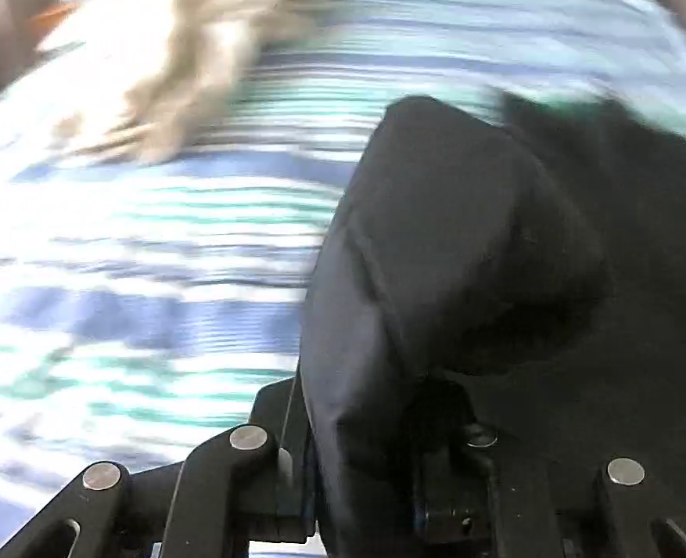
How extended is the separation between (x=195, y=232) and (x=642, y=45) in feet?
3.237

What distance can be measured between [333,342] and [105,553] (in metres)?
0.051

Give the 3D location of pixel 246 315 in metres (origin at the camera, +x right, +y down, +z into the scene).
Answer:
(-0.073, 0.028, 0.356)

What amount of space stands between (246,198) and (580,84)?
0.583 meters

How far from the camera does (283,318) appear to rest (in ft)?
1.160

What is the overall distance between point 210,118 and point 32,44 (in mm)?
1850

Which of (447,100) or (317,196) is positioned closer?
(317,196)

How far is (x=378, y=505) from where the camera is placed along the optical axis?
0.245 feet

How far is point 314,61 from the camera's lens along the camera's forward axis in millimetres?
694

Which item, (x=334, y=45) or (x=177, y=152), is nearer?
(x=177, y=152)

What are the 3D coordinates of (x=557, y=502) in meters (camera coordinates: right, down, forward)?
(0.034, 0.037, 0.065)

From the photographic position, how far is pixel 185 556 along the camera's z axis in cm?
5.4

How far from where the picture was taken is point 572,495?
6.6 cm

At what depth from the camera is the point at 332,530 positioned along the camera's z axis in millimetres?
77

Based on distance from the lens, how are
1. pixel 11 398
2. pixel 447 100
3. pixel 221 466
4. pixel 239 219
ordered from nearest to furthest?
1. pixel 221 466
2. pixel 11 398
3. pixel 239 219
4. pixel 447 100

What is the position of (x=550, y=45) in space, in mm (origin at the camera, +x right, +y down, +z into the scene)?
(402, -440, 778)

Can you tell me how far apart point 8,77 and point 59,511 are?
2258 millimetres

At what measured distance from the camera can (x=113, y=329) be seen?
339 millimetres

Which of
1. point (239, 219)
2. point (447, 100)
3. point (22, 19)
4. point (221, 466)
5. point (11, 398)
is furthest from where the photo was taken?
point (22, 19)

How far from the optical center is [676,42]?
2.646ft

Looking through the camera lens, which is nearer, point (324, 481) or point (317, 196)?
point (324, 481)

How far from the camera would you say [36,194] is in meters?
0.450

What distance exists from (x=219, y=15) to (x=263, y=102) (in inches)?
9.28
